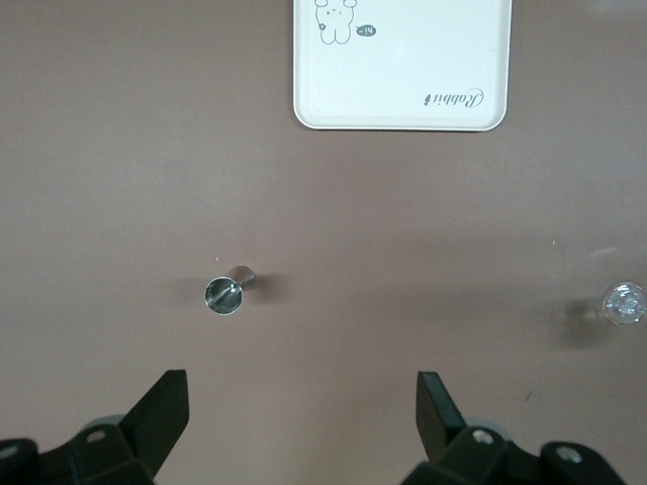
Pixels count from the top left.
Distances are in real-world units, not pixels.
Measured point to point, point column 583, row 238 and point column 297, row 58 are 51.0 centimetres apart.
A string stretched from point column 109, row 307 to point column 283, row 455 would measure 36.0 centimetres.
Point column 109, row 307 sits 59.8 centimetres from the camera.
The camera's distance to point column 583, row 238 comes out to 59.8 centimetres.
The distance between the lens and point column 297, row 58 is 56.1 centimetres.
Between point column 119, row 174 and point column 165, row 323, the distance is 23.5 centimetres.
